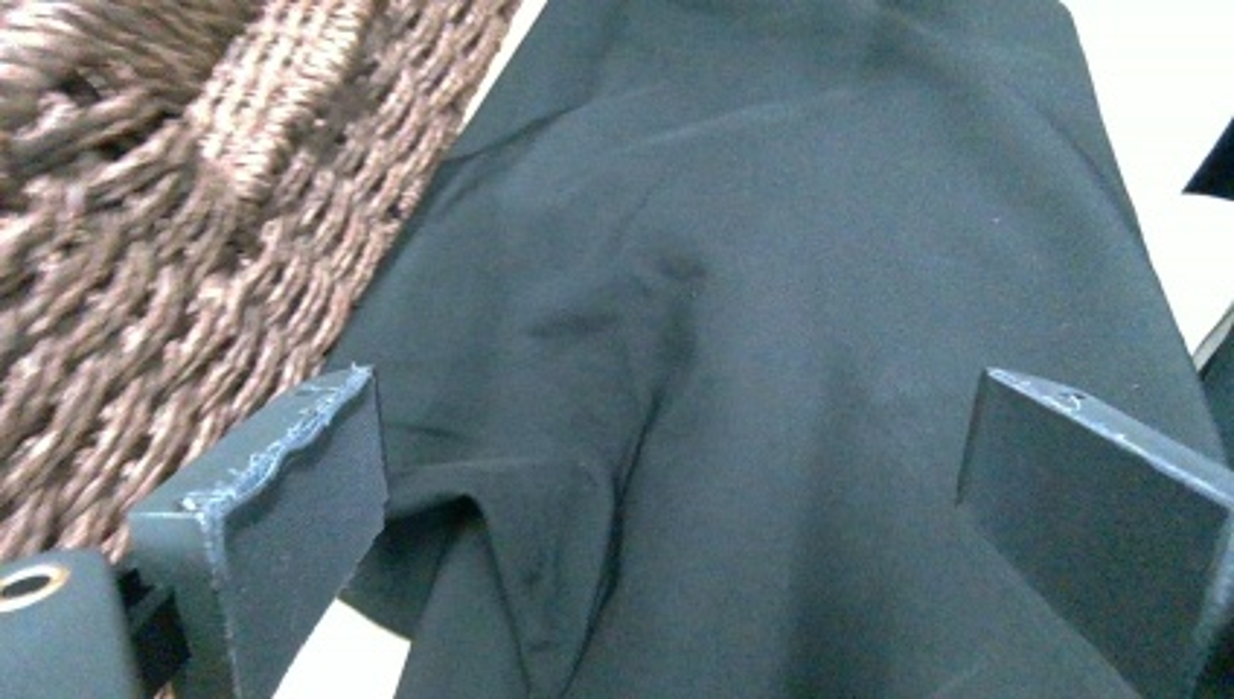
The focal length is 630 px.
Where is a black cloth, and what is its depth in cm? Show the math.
Location: (778, 214)
Edges: (339, 349), (1183, 349)
Apparent size = 1183 - 339 = 844 px
Physical size ~ 21.3 cm
Depth = focal length * physical size / apparent size = 630 * 21.3 / 844 = 15.9 cm
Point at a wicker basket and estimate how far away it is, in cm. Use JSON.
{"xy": [228, 129], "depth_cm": 14.2}
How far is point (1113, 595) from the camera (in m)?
0.07
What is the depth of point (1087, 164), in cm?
16.9
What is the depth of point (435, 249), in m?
0.18
